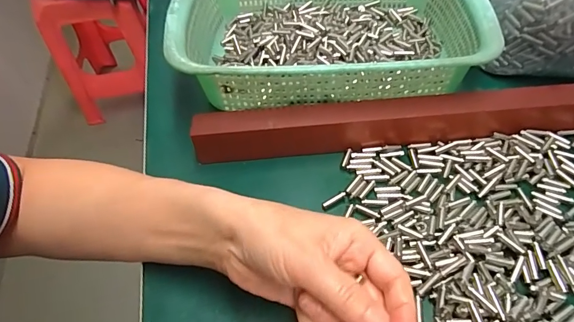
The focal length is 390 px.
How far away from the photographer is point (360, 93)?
1.144 ft

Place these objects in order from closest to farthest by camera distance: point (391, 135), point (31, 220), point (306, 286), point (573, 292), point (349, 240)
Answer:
point (306, 286) → point (349, 240) → point (573, 292) → point (31, 220) → point (391, 135)

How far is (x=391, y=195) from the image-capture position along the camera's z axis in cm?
31.5

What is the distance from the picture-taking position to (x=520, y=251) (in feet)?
0.882

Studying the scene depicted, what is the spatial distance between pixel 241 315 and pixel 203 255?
0.052 m

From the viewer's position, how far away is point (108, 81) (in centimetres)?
141.0

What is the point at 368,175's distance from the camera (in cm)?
32.8

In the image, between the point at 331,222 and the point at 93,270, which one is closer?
the point at 331,222

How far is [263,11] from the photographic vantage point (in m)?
0.481

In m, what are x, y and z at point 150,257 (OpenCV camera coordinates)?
(-0.093, 0.066, 0.282)

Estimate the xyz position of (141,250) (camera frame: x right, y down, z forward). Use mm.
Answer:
(-99, 62, 283)

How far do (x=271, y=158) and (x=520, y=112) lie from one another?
0.223 metres

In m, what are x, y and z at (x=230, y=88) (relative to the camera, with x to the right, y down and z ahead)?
(-0.049, -0.064, 0.349)

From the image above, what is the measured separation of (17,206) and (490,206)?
0.349 m

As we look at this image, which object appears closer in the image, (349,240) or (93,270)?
(349,240)

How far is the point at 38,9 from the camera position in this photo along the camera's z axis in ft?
4.046

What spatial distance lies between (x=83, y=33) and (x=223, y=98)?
152.6 cm

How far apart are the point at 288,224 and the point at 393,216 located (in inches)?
4.40

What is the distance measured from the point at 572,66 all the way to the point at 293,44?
0.274m

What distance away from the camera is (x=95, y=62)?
172.6 cm

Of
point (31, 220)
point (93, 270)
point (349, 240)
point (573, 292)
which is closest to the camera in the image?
point (349, 240)

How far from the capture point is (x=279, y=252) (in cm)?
21.4

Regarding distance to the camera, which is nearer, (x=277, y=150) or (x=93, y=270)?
(x=277, y=150)
